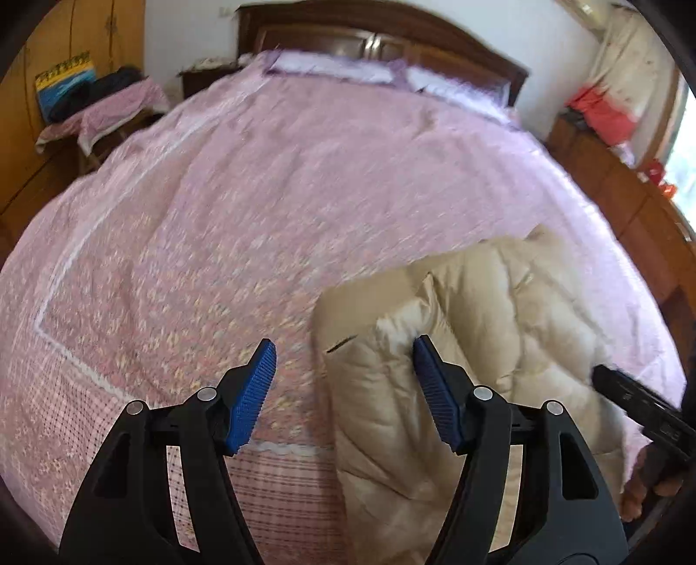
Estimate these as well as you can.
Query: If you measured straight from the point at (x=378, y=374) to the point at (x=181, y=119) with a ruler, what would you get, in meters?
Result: 0.756 meters
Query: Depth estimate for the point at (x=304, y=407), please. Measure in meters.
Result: 0.177 meters
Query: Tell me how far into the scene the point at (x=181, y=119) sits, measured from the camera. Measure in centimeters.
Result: 50.8 centimeters
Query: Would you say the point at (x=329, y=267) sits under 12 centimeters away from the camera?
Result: no
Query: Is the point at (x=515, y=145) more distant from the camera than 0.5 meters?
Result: yes
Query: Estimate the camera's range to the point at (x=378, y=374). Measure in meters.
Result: 0.113 meters
